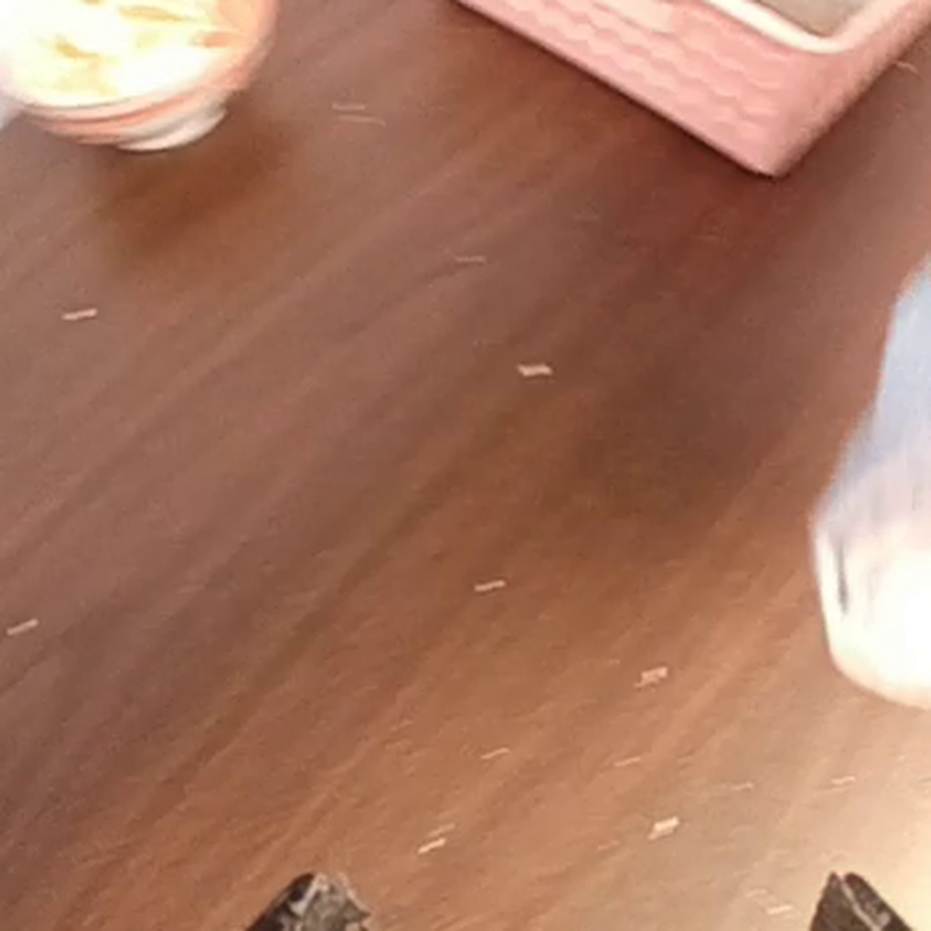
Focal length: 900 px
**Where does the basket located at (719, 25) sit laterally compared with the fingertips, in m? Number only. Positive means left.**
-0.052

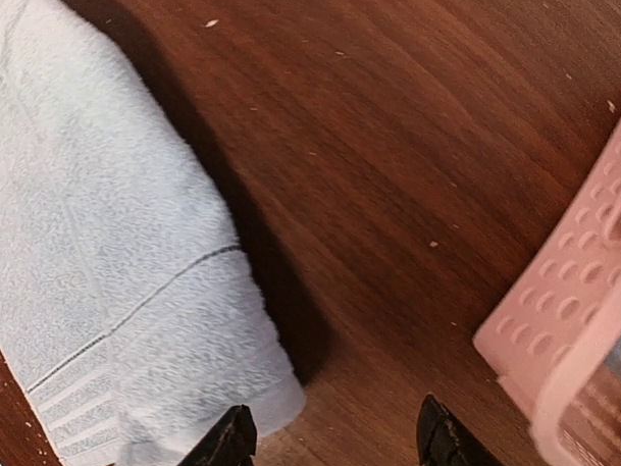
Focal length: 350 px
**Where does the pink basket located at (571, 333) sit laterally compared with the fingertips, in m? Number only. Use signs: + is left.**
-0.067

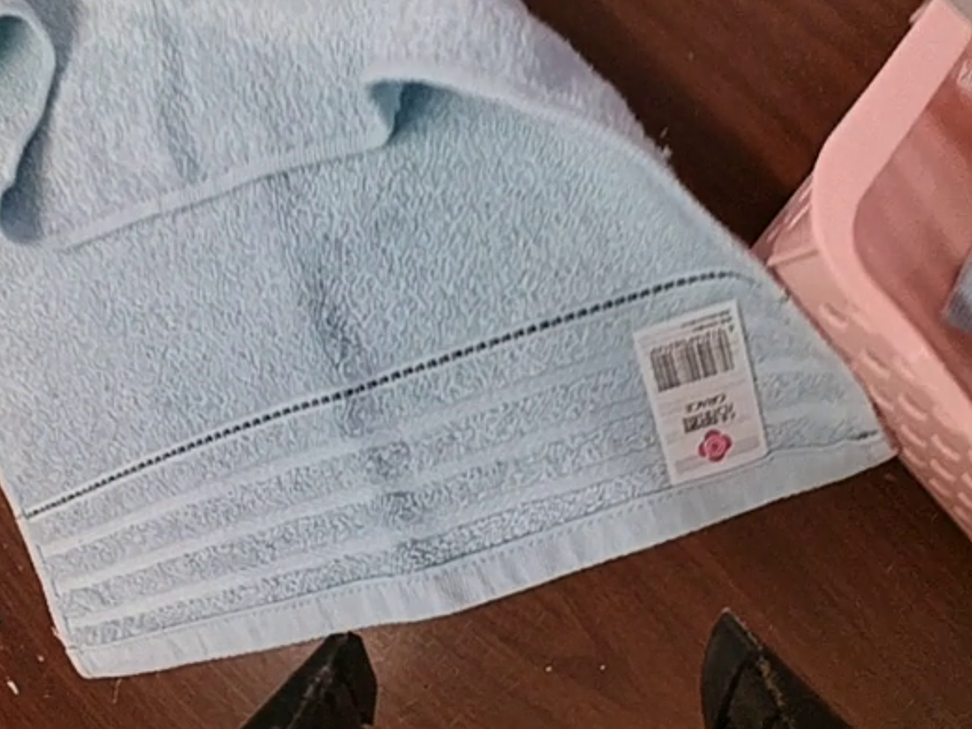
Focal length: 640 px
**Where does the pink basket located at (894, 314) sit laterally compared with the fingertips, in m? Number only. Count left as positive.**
-0.060

